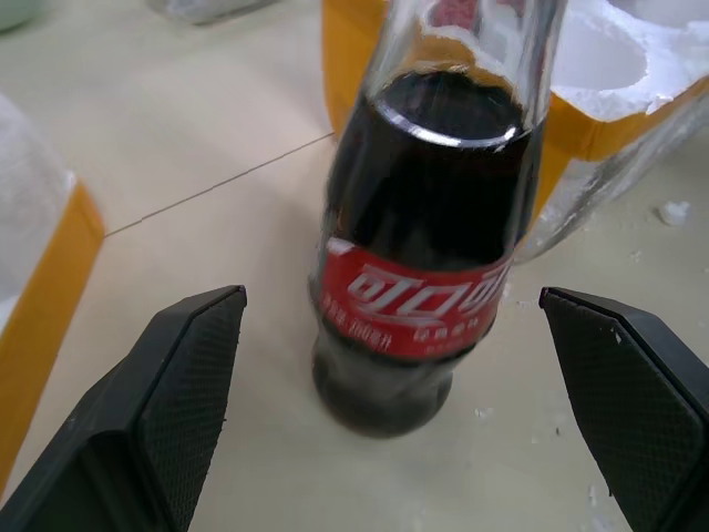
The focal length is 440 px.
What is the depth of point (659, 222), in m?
0.25
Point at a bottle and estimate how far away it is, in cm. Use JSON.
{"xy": [432, 185], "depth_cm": 8.7}
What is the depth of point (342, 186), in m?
0.10
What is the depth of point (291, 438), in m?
0.16
